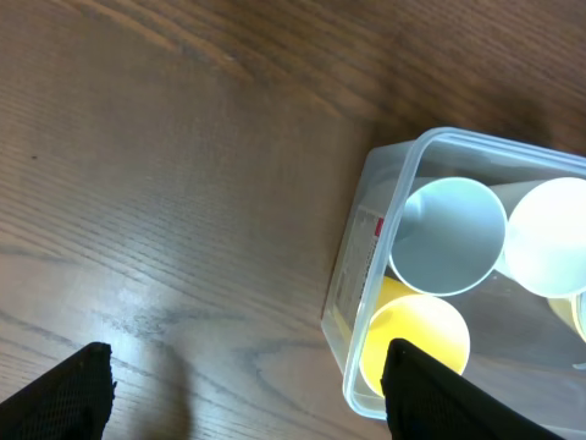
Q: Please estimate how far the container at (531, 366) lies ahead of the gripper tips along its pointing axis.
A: Estimated 0.203 m.
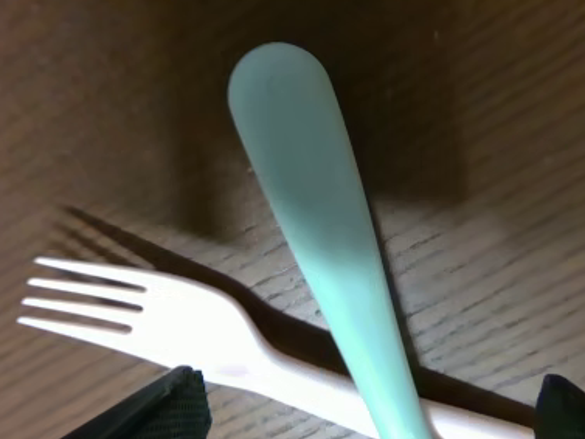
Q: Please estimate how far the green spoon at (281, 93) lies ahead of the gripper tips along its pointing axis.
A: Estimated 0.038 m.
